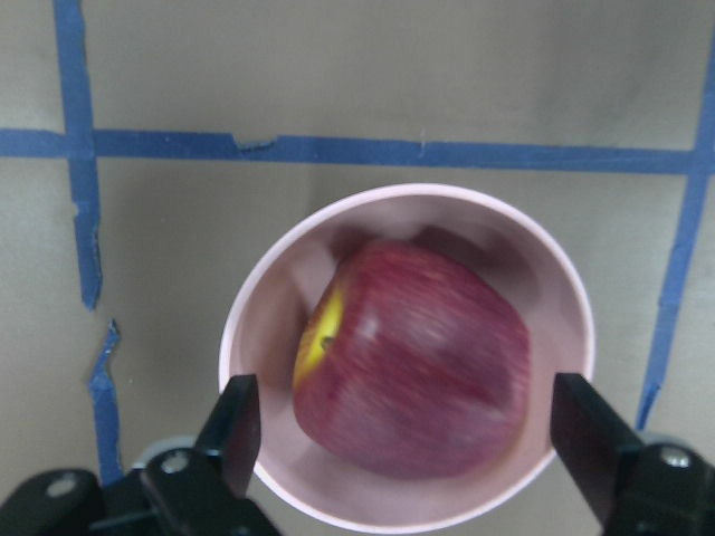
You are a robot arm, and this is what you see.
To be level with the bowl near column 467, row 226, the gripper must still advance 5 centimetres.
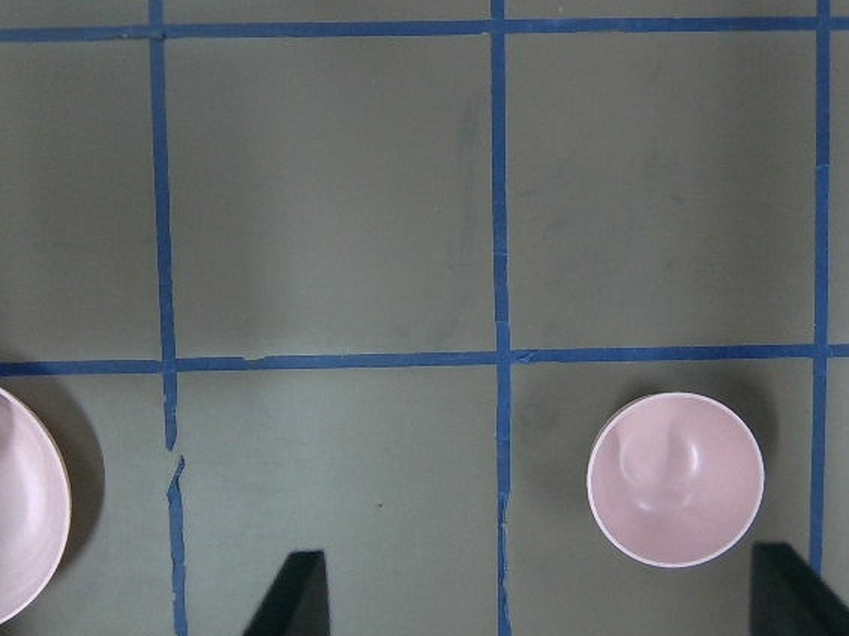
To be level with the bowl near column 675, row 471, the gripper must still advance 35 centimetres.
